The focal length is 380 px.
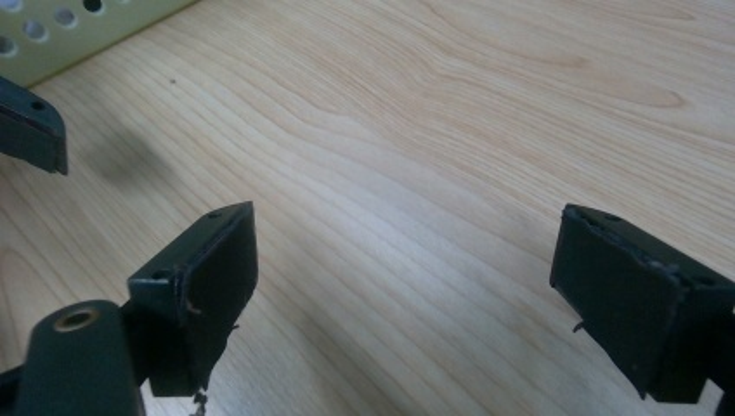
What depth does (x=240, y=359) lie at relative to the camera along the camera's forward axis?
113 mm

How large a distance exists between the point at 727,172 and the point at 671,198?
0.99 inches

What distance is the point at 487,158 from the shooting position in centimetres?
14.7

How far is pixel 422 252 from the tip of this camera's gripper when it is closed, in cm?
2.0

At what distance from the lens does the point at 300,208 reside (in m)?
0.141

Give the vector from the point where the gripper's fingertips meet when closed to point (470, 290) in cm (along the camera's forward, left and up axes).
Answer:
(0.7, -2.4, -2.0)

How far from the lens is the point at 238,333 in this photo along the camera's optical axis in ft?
0.385

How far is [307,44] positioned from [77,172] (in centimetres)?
12.4

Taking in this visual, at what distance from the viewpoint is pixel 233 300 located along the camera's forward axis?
0.246 feet

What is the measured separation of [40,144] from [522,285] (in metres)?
0.157

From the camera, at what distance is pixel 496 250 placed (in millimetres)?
126

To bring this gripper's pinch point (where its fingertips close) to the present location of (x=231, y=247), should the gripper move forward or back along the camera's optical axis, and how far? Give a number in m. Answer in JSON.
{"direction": "back", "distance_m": 0.041}

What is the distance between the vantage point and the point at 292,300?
122 millimetres

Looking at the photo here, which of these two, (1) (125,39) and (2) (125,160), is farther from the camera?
(1) (125,39)

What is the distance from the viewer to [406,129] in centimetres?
15.9

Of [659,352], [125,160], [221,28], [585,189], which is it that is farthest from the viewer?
[221,28]

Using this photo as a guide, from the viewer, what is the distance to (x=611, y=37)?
7.16 inches

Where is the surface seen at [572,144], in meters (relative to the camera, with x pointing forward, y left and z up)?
(0.147, -0.081, 0.025)

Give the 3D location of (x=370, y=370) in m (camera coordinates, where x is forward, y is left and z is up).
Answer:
(0.109, -0.001, -0.047)

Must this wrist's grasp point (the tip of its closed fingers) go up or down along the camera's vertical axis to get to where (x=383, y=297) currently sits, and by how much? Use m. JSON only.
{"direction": "down", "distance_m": 0.022}

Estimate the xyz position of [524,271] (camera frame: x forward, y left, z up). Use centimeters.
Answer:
(12.1, -5.1, -2.0)

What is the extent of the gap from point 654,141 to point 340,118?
12.5 cm

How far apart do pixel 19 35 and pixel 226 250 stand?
0.203 meters

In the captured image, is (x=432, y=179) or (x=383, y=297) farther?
(x=432, y=179)

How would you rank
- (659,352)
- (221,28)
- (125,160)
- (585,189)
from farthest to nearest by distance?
(221,28)
(125,160)
(585,189)
(659,352)

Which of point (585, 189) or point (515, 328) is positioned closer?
point (515, 328)

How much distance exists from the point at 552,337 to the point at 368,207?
0.237 feet
